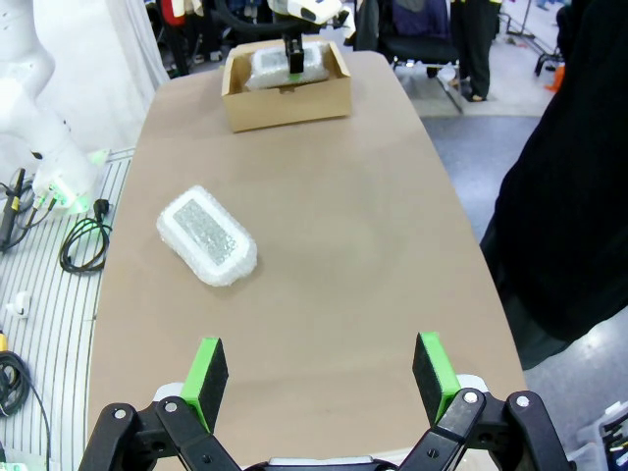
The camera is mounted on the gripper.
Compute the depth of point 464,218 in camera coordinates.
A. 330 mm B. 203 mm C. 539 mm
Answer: C
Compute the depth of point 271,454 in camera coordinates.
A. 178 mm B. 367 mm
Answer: B
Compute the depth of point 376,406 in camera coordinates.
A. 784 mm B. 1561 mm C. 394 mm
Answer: C
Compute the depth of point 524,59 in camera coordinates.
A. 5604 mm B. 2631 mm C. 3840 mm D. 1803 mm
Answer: B
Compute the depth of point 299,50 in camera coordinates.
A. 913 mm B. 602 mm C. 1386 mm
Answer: B
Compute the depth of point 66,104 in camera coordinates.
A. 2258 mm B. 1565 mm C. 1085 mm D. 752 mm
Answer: B
